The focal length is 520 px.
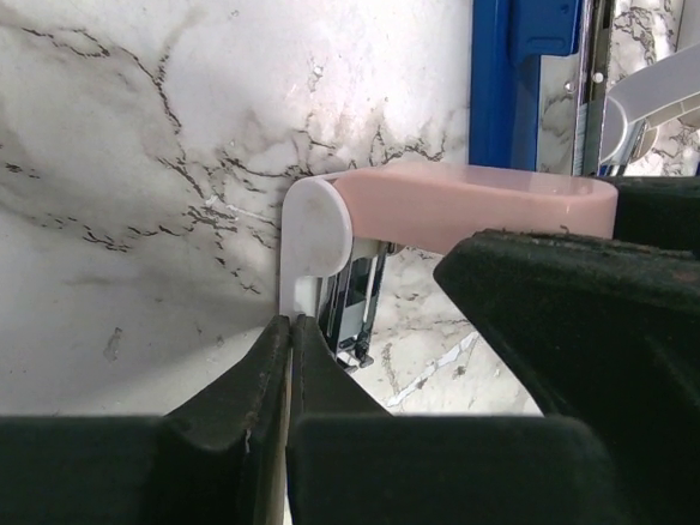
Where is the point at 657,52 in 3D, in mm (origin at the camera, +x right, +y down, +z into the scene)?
(133, -91, 231)

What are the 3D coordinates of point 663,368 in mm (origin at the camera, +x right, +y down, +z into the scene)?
(46, 15, 78)

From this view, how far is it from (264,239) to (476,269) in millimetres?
68

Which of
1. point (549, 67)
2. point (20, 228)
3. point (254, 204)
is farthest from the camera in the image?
point (549, 67)

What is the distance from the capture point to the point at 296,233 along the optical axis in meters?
0.137

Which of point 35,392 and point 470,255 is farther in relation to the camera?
point 35,392

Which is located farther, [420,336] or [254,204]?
[420,336]

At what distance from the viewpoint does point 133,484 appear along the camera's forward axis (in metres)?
0.031

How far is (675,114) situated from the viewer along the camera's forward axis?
19.3 cm

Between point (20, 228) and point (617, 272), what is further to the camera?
point (20, 228)

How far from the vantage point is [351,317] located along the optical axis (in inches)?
6.14

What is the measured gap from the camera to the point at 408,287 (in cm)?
18.7

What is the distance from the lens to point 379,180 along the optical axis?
0.116 meters

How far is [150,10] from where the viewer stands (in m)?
0.107

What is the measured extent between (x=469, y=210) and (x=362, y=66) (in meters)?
0.063

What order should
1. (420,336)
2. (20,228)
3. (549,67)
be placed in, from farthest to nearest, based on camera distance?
1. (420,336)
2. (549,67)
3. (20,228)

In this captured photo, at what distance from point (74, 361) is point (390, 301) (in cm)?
10.3

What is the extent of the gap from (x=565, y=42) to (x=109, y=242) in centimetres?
13.4

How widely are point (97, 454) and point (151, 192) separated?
9.9 centimetres

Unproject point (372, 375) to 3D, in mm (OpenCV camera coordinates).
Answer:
(8, 42, 193)

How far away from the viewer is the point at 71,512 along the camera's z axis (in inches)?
1.15

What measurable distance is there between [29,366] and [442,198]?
4.01 inches

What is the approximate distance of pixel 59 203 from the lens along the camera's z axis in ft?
0.358
